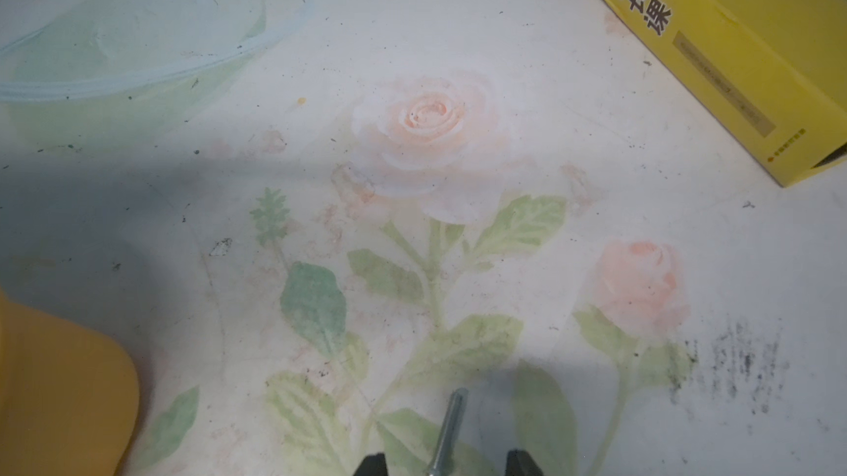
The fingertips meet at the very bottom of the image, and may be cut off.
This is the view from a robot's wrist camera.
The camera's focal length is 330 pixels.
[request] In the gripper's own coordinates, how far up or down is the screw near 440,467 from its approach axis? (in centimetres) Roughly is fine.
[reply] Down: 4 centimetres.
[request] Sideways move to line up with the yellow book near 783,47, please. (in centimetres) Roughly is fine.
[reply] Right: 17 centimetres.
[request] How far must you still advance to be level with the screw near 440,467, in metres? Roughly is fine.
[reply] 0.03 metres.
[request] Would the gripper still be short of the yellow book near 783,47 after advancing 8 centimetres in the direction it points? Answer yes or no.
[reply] Yes.
